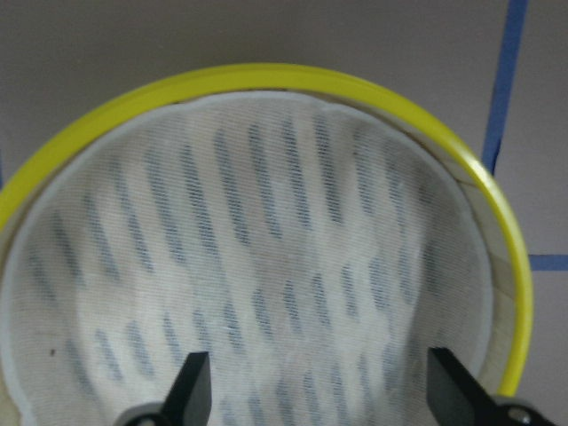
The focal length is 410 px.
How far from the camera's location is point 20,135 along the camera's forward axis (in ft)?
0.570

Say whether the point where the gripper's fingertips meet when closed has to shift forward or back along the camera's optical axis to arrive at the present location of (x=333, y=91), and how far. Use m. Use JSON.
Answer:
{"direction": "back", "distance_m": 0.022}

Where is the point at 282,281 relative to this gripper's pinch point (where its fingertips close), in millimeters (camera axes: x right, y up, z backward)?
(-14, 27, -28)

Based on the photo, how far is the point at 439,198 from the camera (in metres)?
0.180

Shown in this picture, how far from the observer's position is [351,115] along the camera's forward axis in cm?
16.5

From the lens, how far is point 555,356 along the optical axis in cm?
25.6

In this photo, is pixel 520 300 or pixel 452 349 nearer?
pixel 520 300

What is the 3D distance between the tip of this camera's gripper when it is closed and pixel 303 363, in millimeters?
42

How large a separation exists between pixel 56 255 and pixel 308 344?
0.391 feet

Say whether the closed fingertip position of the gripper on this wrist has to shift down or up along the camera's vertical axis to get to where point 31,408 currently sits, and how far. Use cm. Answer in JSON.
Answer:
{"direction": "down", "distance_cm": 2.7}

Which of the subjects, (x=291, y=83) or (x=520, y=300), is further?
(x=520, y=300)

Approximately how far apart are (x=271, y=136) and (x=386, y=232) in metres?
0.070

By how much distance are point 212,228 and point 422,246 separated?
0.317ft

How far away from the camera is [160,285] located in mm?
178

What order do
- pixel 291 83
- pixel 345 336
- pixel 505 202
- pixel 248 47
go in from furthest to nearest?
pixel 345 336
pixel 248 47
pixel 505 202
pixel 291 83

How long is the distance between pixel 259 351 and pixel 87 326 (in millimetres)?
78

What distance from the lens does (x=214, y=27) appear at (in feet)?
0.575

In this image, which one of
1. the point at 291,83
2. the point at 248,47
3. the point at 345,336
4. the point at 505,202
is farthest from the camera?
the point at 345,336

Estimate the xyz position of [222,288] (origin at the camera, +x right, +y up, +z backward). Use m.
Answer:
(-0.030, -0.035, -0.184)

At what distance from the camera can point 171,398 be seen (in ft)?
0.379

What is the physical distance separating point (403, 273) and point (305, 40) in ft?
0.383

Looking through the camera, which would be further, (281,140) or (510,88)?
(510,88)

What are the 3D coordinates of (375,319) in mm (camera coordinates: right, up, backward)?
(42, -53, -200)

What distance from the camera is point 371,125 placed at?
16.8 centimetres

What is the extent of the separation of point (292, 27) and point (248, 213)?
0.277 ft

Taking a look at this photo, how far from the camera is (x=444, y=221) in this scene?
0.184m

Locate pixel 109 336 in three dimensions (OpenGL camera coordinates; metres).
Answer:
(-0.079, -0.056, -0.181)
